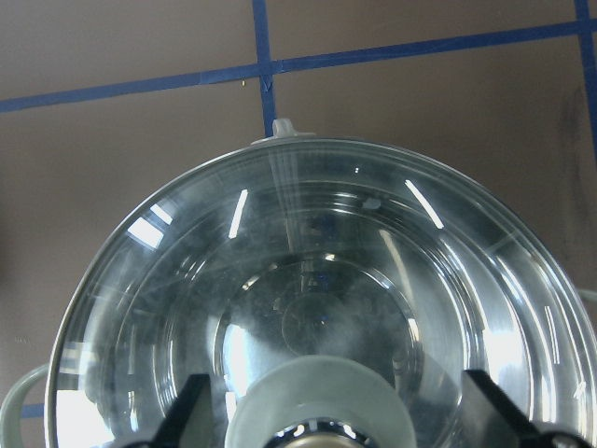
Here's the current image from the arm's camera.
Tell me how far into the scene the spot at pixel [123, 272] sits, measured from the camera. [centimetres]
20.5

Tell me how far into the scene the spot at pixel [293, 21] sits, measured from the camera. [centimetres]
32.9

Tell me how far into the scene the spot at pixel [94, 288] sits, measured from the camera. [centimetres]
19.5

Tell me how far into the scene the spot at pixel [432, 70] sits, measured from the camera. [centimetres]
32.4

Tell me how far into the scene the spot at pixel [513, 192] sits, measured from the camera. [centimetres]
31.8

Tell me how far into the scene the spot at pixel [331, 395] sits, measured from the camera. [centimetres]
15.4

